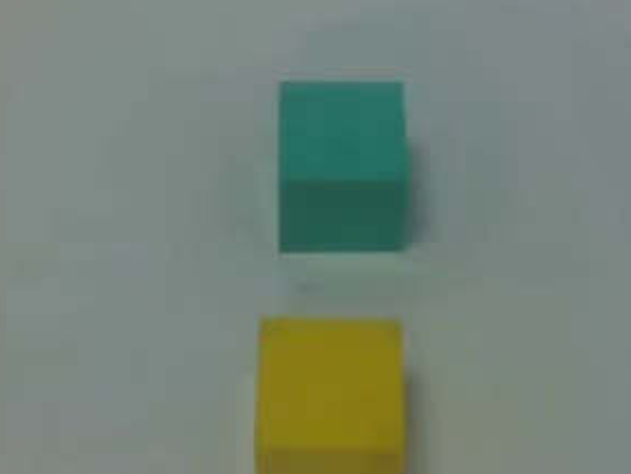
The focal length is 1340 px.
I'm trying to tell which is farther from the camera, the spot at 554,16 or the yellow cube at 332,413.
spot at 554,16

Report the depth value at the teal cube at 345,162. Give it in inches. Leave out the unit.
16

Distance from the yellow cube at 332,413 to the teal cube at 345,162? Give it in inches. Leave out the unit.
3

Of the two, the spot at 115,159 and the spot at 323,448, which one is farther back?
spot at 115,159

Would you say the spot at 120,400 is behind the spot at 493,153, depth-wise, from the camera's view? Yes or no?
no

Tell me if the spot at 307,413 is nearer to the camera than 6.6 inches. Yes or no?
no

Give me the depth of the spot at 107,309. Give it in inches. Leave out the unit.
17

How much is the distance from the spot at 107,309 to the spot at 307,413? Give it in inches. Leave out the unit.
4

